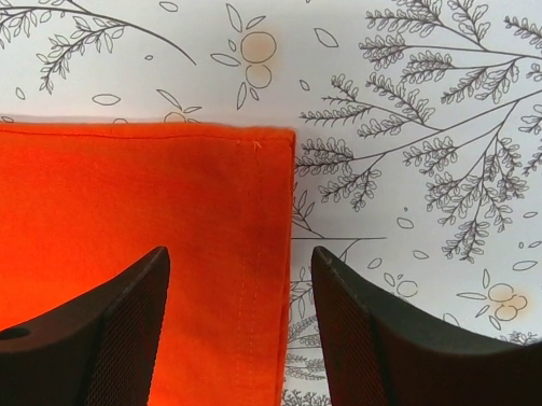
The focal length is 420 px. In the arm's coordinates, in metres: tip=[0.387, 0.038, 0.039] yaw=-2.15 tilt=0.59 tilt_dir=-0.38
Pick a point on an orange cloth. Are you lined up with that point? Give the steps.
Orange cloth: pixel (21, 215)
Spot straight below the gripper: (248, 230)
Gap right in the image ≈ -0.101 m
Gap up in the image ≈ 0.002 m
Image right, in the arm's axes = (cos(yaw), sin(yaw)) = (cos(-2.15), sin(-2.15)) = (-0.547, -0.837)
Image up, in the arm's axes = (-sin(yaw), cos(yaw)) = (0.837, -0.547)
Move = gap right × image right + gap up × image up = -0.101 × (-0.547, -0.837) + 0.002 × (0.837, -0.547) = (0.057, 0.083) m
Target = tip + move = (0.387, 0.038) + (0.057, 0.083) = (0.444, 0.121) m
Distance to move = √(0.057² + 0.083²) = 0.101 m
Lined up (within 0.02 m)? 0.101 ≥ 0.02, so no
